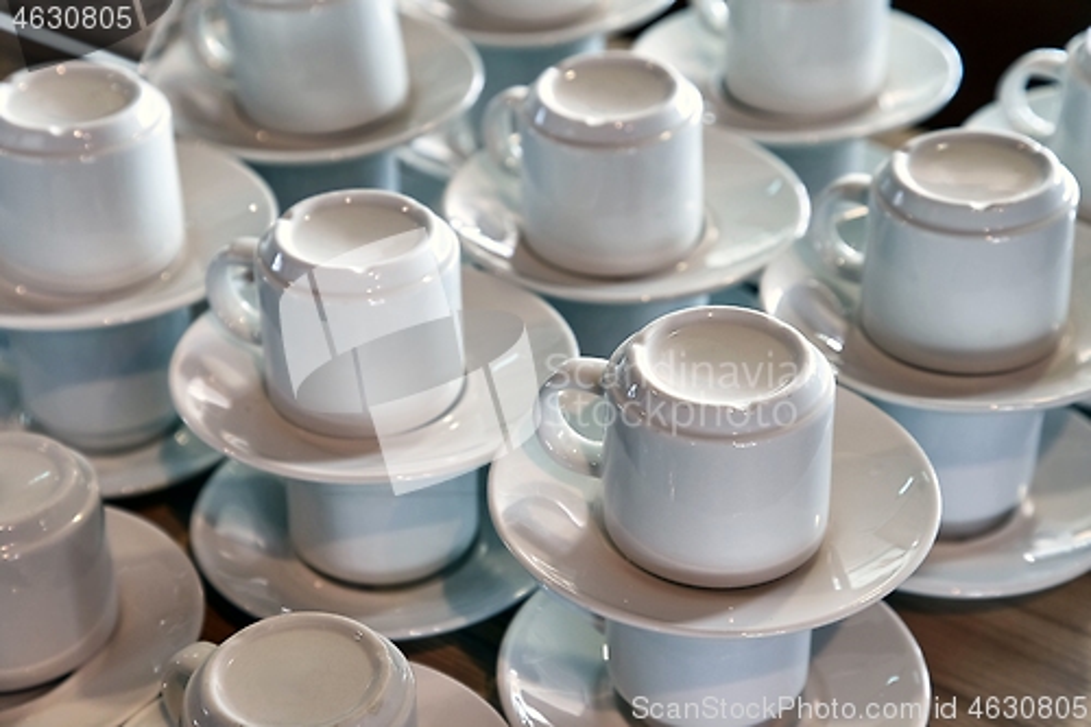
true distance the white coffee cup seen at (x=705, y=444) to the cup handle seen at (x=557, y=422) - 7 centimeters
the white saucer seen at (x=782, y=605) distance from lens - 70 centimeters
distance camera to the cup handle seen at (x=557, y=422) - 74 centimeters
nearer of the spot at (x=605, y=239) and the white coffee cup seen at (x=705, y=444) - The white coffee cup seen at (x=705, y=444)
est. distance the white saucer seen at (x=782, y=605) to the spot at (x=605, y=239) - 21 centimeters
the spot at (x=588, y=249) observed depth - 86 centimeters
